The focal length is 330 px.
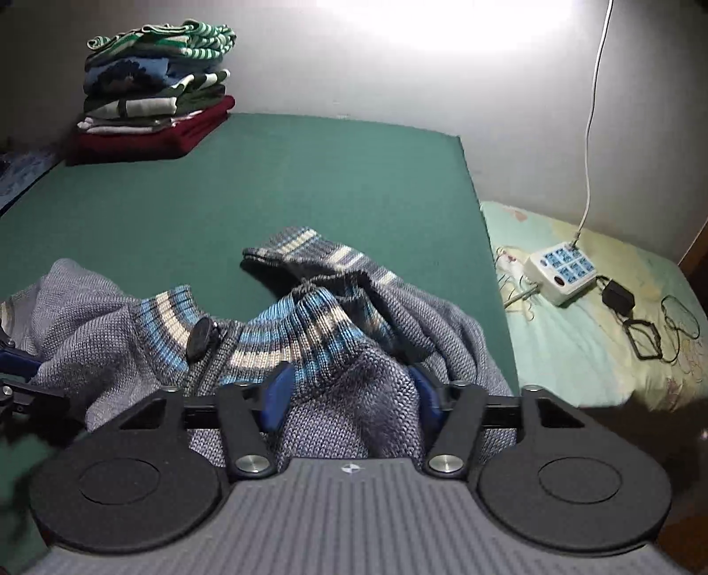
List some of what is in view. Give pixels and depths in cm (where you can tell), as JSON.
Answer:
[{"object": "white power strip", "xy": [560, 272], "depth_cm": 48.7}, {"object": "pale bedspread", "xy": [575, 354], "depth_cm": 41.3}, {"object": "whole striped cuff", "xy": [301, 252]}]

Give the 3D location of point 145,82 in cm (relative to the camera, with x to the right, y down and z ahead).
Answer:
(-31.7, -31.5, 35.8)

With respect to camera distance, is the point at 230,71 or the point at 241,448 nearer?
the point at 241,448

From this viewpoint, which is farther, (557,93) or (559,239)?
(559,239)

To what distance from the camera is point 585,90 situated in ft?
1.520

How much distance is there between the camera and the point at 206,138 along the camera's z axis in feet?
1.617

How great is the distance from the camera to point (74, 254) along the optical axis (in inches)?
10.98

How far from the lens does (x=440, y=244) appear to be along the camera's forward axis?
0.343 metres

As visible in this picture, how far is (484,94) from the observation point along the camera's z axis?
52.8 centimetres

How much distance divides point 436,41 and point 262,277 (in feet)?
1.741

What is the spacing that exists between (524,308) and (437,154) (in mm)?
288

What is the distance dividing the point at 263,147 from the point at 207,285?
0.297m

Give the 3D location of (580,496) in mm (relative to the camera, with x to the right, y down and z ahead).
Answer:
(43, 39, 42)

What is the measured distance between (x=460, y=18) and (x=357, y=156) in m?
0.347

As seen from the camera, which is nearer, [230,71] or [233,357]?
[233,357]

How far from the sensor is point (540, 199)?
667 mm

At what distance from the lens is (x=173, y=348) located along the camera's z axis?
149 millimetres

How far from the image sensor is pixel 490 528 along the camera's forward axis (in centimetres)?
4.0
